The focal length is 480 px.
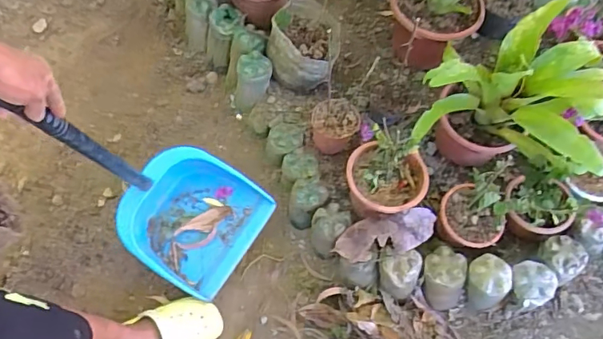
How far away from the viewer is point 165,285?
112.6 centimetres

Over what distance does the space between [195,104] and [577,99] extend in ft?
3.15

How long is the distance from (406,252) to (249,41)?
2.219 feet

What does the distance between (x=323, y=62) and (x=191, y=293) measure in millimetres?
628

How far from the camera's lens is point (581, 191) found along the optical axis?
1098 millimetres

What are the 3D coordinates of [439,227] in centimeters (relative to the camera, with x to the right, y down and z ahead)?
(30.9, 13.0, 108.1)

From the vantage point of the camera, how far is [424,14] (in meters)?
1.25

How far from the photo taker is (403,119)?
1.26 meters

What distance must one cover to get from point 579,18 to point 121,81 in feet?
4.01

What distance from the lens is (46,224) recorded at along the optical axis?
115.9 cm

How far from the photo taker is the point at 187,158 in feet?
3.50

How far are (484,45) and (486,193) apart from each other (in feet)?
1.79

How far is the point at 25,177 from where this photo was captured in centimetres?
125.2

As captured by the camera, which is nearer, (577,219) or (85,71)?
(577,219)

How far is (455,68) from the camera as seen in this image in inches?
38.75

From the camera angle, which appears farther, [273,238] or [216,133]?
[216,133]

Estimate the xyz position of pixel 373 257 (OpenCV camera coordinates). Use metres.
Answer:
(0.158, 0.191, 1.051)

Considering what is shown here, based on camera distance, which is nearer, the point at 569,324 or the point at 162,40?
the point at 569,324

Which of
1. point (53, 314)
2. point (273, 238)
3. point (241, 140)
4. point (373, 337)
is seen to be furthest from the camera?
point (241, 140)

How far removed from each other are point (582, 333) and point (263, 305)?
2.429 feet

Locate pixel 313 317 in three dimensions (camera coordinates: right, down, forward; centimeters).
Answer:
(2.6, 33.5, 109.7)

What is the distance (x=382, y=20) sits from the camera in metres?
1.41

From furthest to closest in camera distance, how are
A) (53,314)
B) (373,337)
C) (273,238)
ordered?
(273,238) > (373,337) > (53,314)
